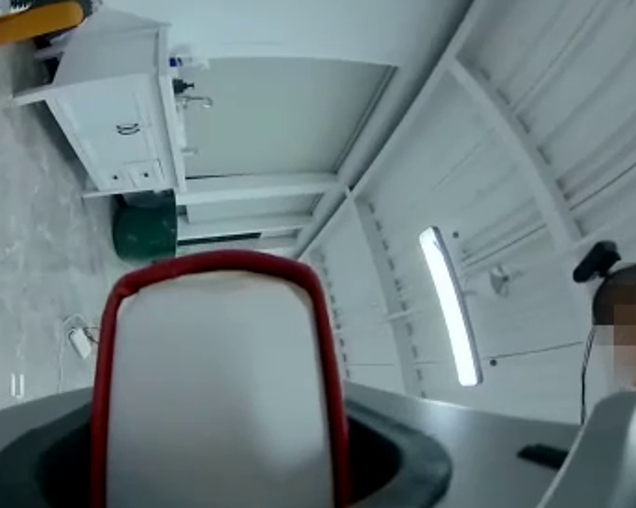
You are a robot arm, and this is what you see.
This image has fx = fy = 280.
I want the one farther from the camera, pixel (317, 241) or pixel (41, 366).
Pixel (317, 241)

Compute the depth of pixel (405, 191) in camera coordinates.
~2.81 m

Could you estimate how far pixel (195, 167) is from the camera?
~2.58 m

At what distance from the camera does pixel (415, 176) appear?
~2.67 m

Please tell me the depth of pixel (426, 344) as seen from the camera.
~2.73 m

